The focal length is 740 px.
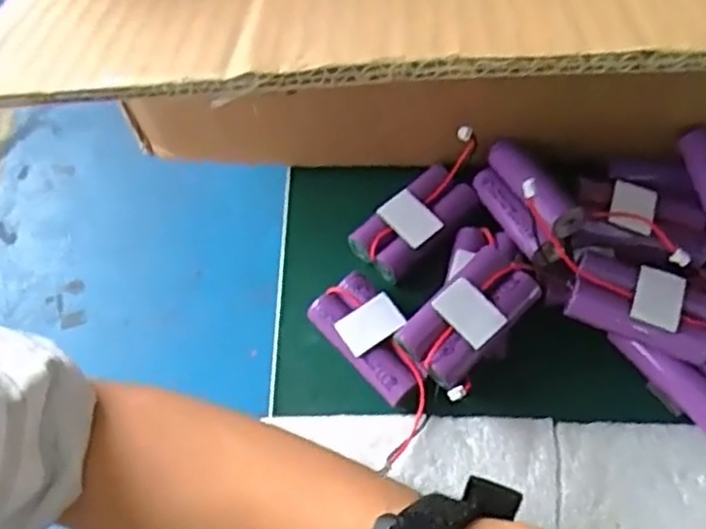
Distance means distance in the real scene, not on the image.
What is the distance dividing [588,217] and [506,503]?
0.147 meters

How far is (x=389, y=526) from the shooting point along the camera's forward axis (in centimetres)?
26.3

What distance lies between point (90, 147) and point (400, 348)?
3.660 ft

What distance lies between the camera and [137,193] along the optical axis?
1244 mm

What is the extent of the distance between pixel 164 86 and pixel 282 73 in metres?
0.035

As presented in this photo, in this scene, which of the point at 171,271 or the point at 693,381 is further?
the point at 171,271

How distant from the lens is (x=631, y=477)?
1.081 ft

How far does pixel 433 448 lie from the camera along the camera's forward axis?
1.117 ft

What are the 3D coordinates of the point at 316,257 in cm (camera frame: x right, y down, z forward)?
(-2.0, -0.4, 40.4)

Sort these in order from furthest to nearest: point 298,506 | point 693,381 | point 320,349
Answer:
1. point 320,349
2. point 693,381
3. point 298,506

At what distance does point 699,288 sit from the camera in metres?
0.346

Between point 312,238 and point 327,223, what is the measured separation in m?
0.012

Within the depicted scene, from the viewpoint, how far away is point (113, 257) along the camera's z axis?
1.224 meters

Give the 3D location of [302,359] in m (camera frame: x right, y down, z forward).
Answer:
(-0.026, 0.049, 0.382)

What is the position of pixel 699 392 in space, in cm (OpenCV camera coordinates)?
(15.8, 5.8, 33.7)

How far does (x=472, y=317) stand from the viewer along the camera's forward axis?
33.9 cm

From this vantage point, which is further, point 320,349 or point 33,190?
point 33,190

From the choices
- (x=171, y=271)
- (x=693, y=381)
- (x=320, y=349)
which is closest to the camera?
(x=693, y=381)

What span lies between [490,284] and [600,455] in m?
0.092

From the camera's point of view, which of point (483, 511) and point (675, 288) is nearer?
point (483, 511)

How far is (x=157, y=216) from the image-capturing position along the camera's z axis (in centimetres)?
122.2

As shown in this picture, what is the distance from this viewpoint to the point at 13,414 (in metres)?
0.277

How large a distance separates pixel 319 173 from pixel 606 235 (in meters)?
0.161
